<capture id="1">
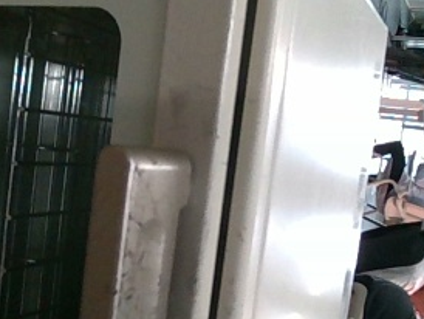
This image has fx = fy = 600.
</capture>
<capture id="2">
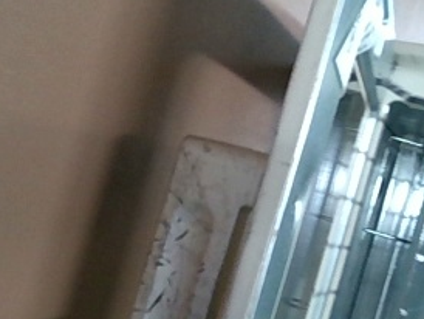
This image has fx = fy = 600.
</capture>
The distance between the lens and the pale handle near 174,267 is 160mm.
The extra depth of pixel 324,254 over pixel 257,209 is 138mm.
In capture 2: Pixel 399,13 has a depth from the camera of 463mm.
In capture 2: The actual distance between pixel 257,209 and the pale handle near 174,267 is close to 33mm.
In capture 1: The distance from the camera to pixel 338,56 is 232mm.
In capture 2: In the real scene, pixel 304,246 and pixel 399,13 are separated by 260mm, point to point.
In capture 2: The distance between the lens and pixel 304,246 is 278mm.
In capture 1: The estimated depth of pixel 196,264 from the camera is 167mm.
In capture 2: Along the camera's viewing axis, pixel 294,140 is 141mm out.
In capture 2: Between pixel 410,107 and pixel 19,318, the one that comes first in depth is pixel 19,318.
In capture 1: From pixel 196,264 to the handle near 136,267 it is 21mm.
